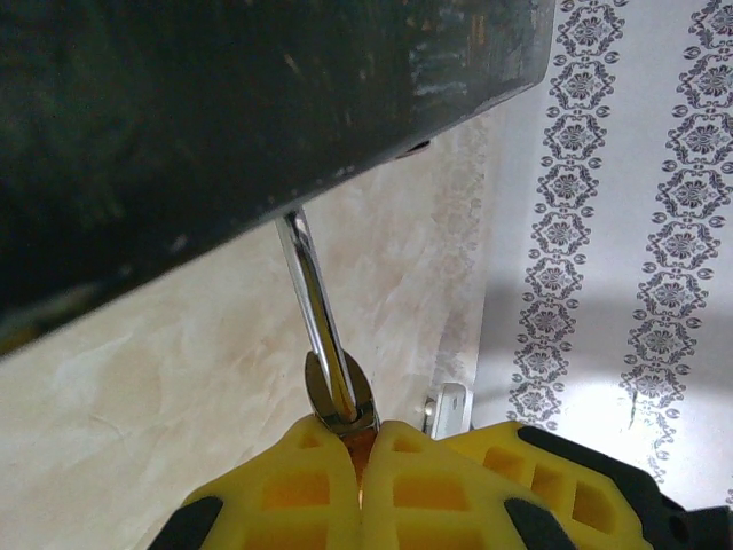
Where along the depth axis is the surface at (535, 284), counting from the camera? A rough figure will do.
60 centimetres
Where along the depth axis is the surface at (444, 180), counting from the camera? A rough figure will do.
35 centimetres
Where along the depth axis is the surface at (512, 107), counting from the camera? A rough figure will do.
57 centimetres
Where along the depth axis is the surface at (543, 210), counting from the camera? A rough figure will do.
58 centimetres
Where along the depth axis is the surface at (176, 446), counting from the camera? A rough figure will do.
14 centimetres
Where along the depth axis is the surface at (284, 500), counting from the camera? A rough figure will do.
7 centimetres
